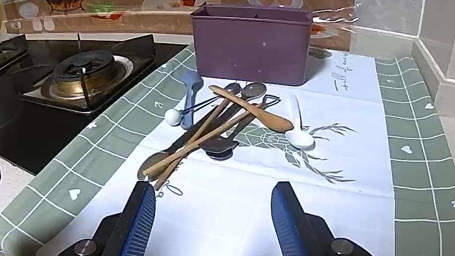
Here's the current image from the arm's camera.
Input: On screen, must the purple divided holder @ (240,41) move down or up to reach the black gas stove @ (23,97)?
Output: down
Input: Looking at the gripper camera image, is the purple divided holder @ (240,41) narrower than 3 inches?
Output: no
Input: Across the image, toward the purple divided holder @ (240,41), which way does the black gas stove @ (23,97) need to go? Left or right?
Output: right
